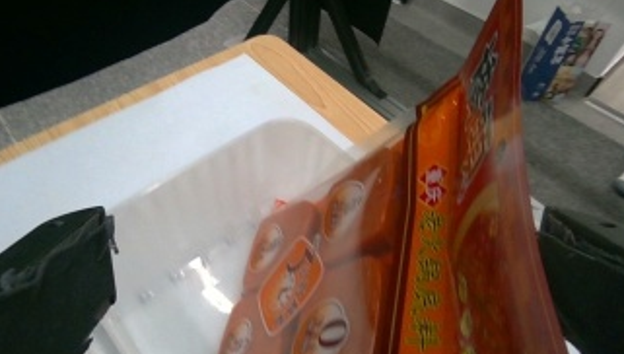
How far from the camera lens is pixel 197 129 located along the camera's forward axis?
40.5cm

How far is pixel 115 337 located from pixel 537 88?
4.816 feet

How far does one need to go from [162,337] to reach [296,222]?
124 mm

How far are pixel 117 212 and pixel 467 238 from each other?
188 mm

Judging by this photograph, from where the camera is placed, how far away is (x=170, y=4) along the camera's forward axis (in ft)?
4.181

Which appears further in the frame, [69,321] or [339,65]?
[339,65]

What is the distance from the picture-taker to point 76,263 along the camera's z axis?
70 mm

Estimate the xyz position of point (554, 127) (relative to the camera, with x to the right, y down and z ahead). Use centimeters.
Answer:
(75.4, -15.3, 137.3)

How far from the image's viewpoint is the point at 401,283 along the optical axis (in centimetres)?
17.2

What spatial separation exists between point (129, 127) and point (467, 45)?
1.488 m

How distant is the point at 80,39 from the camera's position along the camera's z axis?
3.788ft

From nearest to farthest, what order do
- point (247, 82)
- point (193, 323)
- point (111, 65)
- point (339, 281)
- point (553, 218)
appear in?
1. point (553, 218)
2. point (339, 281)
3. point (193, 323)
4. point (247, 82)
5. point (111, 65)

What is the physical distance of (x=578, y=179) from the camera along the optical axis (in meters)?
1.246

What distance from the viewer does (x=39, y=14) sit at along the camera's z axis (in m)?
1.041

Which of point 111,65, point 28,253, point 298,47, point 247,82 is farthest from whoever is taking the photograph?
point 298,47

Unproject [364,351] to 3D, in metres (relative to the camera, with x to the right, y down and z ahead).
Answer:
(0.020, 0.068, 0.164)

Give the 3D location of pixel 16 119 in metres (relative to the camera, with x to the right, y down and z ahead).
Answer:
(-0.880, -0.172, 1.200)

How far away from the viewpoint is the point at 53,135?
40.1cm

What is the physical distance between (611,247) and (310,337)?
0.478ft

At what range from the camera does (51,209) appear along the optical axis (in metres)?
0.336

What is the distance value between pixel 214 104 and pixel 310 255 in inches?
9.72

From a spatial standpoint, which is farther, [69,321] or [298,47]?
[298,47]

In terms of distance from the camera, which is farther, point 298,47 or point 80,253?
point 298,47
